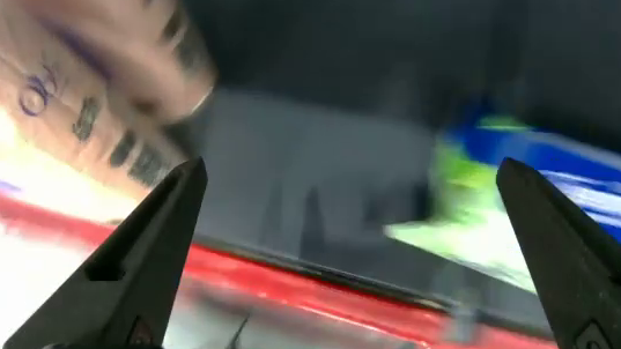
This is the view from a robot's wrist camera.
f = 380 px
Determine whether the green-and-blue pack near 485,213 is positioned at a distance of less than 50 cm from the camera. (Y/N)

Y.

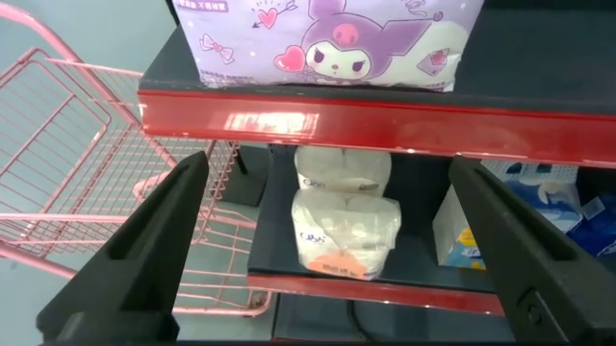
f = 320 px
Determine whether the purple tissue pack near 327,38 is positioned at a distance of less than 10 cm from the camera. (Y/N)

N.

